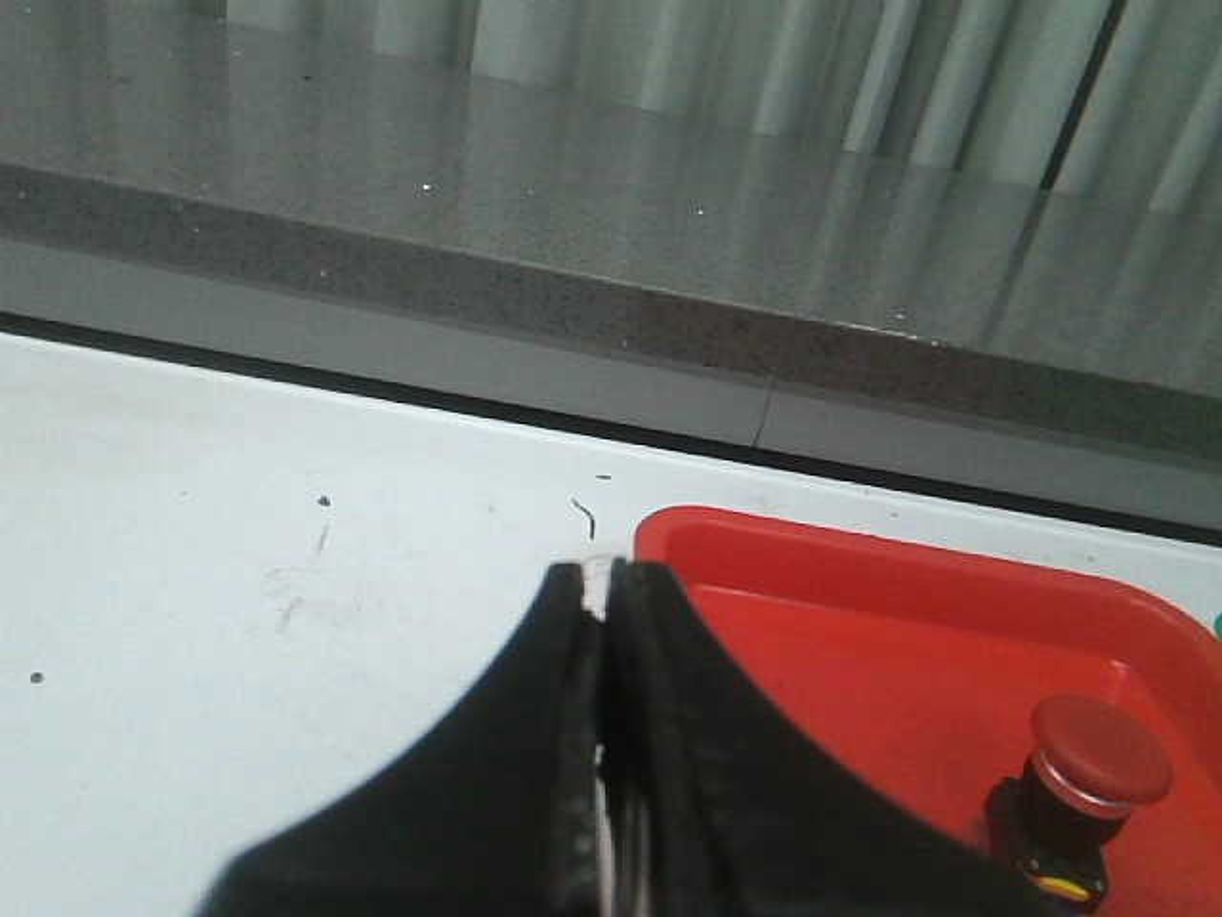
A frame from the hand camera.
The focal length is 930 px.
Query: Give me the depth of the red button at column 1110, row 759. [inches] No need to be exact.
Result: The depth is 11 in.
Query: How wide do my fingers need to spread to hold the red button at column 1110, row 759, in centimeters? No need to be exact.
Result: Somewhere near 4 cm.
